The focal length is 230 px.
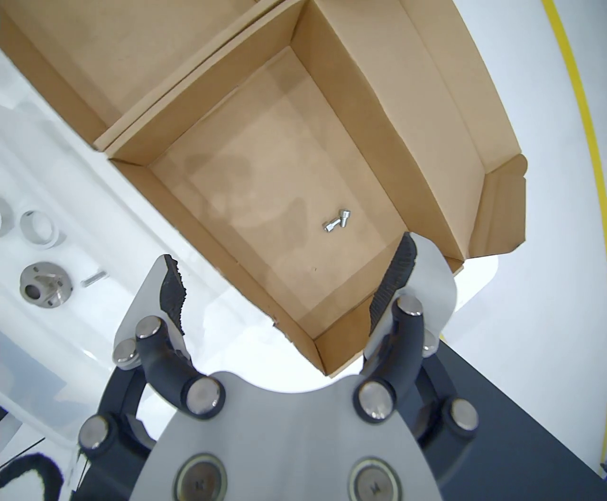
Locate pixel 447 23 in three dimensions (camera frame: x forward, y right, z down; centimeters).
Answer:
(28.2, 21.4, -30.1)

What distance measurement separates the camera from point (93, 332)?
27.6 centimetres

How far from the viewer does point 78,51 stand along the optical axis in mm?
205

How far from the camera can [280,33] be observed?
20.4cm

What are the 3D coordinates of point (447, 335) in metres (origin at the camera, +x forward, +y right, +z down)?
(1.342, 0.950, 0.579)

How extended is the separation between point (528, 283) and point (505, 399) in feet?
3.503

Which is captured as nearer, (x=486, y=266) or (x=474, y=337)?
(x=486, y=266)

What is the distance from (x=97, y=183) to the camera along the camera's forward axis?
0.238 m

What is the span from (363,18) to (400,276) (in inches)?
10.13

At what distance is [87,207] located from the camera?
242mm

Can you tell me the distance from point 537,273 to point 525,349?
0.618 metres

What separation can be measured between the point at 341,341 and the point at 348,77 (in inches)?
11.71

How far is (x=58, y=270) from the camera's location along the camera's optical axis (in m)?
0.249

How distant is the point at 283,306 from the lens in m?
0.303

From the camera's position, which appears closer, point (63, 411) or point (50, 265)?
point (50, 265)

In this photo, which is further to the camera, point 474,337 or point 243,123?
point 474,337

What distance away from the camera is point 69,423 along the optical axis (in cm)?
29.8
